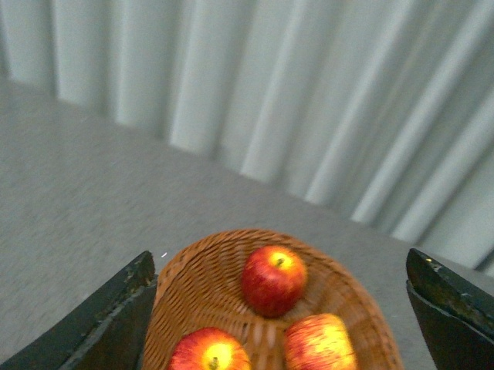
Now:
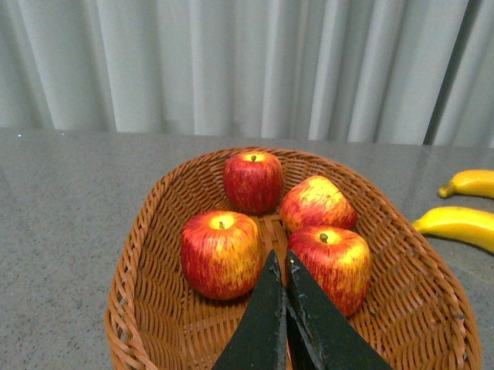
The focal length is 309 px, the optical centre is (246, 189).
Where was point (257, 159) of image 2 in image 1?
[283, 267]
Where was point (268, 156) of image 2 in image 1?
[296, 265]
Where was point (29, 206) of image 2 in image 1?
[60, 215]
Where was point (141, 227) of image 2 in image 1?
hidden
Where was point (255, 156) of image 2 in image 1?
[282, 261]
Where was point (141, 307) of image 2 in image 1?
out of view
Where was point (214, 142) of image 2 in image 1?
[256, 189]
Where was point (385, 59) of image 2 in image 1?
[463, 172]
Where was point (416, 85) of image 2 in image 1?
[489, 208]
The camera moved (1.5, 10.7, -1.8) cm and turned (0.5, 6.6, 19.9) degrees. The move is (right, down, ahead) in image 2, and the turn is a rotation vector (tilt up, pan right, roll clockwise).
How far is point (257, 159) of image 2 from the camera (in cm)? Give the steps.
Same point in image 1: (283, 267)
Lens distortion: small
Corrected for the turn = (283, 267) rotated by (-0.5, -6.6, -19.9) degrees = (272, 258)
Shift in y = 258 - 159 = 99 px
Pixels from centre = 258 - 189 = 69 px
Depth = (focal length * move down - pixels from centre * move ahead) / shift = (309 * 10.7 - 69 * (-1.8)) / 99 = (3306.3 - (-124.2)) / 99 = 3430.5 / 99 = 34.7 cm
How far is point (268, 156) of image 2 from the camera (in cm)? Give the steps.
Same point in image 1: (296, 265)
Lens distortion: small
Corrected for the turn = (296, 265) rotated by (-0.5, -6.6, -19.9) degrees = (284, 251)
Shift in y = 251 - 156 = 95 px
Pixels from centre = 251 - 189 = 62 px
Depth = (focal length * move down - pixels from centre * move ahead) / shift = (309 * 10.7 - 62 * (-1.8)) / 95 = (3306.3 - (-111.6)) / 95 = 3417.9 / 95 = 36.0 cm
